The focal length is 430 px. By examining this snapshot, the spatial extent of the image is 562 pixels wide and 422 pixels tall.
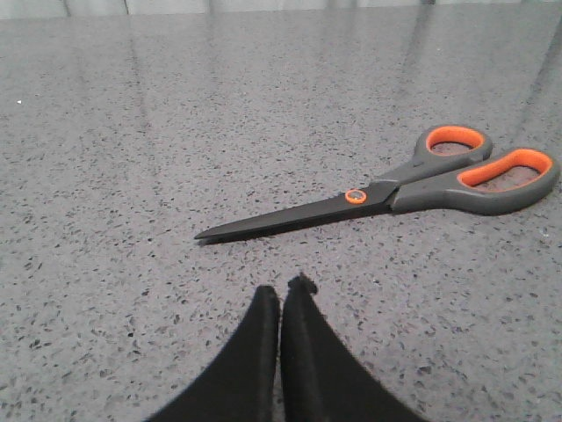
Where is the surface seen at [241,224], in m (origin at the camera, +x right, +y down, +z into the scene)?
(-0.019, 0.015, 0.205)

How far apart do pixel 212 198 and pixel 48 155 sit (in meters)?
0.12

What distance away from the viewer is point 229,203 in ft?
0.75

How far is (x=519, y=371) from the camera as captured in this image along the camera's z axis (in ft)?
0.49

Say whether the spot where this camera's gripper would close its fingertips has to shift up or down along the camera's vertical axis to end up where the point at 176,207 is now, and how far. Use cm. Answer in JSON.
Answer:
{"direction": "up", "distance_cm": 2.6}

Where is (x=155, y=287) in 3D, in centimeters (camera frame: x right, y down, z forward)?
(-5.2, 3.9, 18.0)

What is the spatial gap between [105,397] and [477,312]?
0.14m

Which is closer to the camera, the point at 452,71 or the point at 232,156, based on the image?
the point at 232,156

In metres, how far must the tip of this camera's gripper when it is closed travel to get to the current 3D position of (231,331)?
0.05

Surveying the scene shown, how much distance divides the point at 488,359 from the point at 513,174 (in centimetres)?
13.7

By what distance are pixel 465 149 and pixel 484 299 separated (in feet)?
0.42

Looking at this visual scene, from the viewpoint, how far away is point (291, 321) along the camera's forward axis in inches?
3.66

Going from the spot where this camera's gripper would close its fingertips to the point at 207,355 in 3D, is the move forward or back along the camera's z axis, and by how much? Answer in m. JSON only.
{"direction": "forward", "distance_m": 0.039}

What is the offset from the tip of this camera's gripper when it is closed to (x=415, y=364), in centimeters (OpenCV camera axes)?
(4.7, 2.6, 3.6)

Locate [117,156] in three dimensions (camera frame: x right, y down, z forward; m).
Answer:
(-0.101, -0.023, 0.268)

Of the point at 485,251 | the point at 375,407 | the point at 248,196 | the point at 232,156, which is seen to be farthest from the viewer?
the point at 232,156

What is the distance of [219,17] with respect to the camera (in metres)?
0.55

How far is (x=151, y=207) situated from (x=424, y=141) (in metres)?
0.17

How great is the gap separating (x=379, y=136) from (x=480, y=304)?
144mm

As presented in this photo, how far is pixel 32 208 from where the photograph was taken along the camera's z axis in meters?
0.22

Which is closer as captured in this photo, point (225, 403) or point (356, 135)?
point (225, 403)

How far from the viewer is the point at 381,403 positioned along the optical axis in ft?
0.22

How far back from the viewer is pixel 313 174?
0.25 metres

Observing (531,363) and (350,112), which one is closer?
(531,363)

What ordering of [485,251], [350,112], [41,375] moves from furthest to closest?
[350,112]
[485,251]
[41,375]

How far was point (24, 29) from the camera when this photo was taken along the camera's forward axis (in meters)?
0.50

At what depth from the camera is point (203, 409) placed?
0.206 feet
